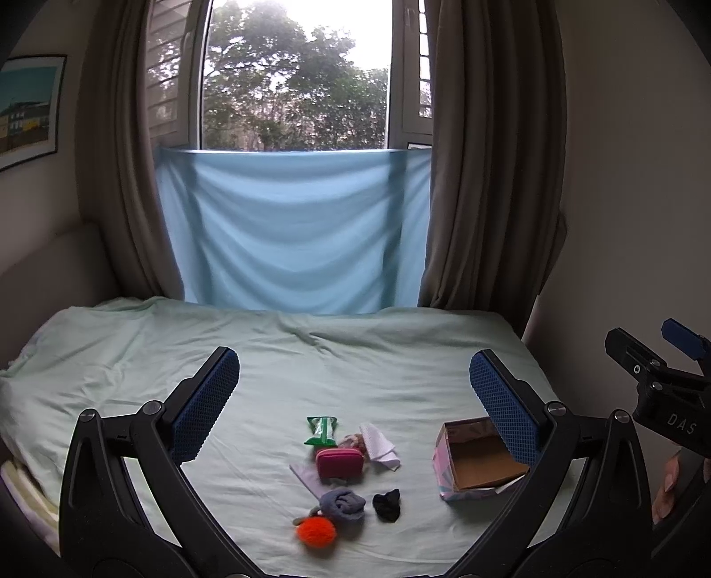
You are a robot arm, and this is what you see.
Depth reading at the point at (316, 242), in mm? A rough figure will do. 1117 mm.
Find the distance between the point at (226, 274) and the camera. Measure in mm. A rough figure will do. 1170 mm.
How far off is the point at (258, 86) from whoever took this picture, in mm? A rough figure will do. 866 mm.
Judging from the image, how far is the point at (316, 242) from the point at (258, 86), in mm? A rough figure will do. 722 mm.
